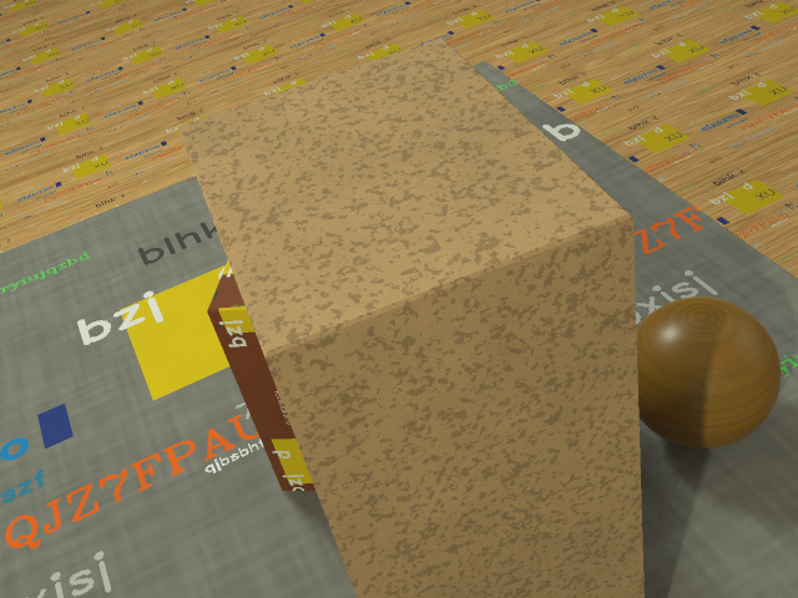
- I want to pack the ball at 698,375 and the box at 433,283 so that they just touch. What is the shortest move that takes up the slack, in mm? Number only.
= 50
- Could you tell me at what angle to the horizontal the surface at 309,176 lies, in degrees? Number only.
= 0
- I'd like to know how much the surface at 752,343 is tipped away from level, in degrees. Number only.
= 39
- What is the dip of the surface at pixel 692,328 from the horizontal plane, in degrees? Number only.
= 11
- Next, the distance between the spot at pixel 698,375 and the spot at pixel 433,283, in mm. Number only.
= 209
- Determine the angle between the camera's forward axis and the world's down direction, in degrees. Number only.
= 51
